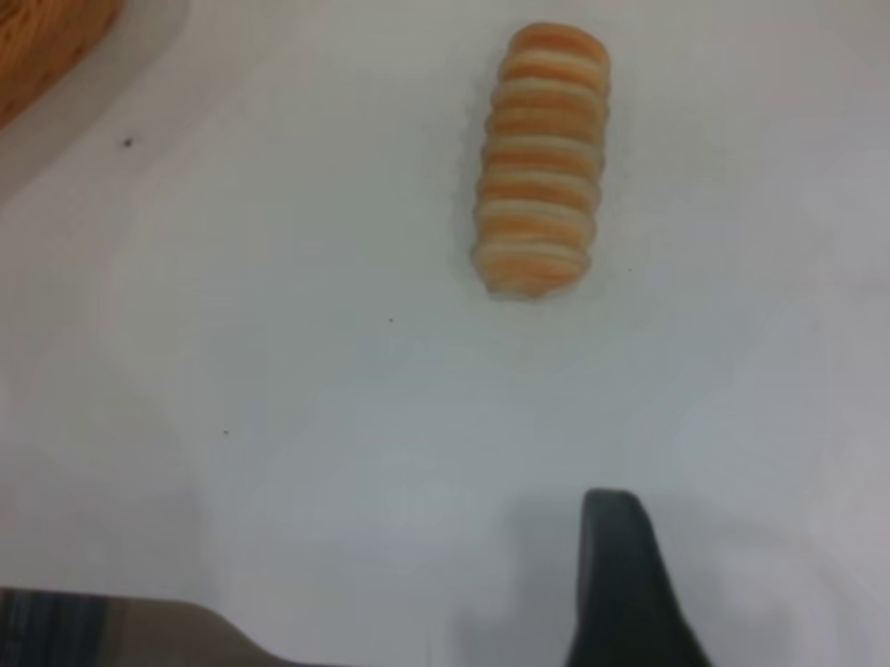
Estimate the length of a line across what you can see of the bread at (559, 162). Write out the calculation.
Real span ≈ 6.2 cm
Opposite edges: (483, 152), (603, 168)
Apparent span = sqrt((603 - 483)^2 + (168 - 152)^2) = 121 px
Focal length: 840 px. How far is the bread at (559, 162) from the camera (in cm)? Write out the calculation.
Distance from the camera = focal length * real span / apparent span = 840 * 6.2 / 121 = 43.0 cm
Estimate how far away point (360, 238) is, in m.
0.46
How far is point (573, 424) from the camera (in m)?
0.44
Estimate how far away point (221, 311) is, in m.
0.45
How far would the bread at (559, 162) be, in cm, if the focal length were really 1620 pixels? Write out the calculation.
Distance from the camera = focal length * real span / apparent span = 1620 * 6.2 / 121 = 83.0 cm
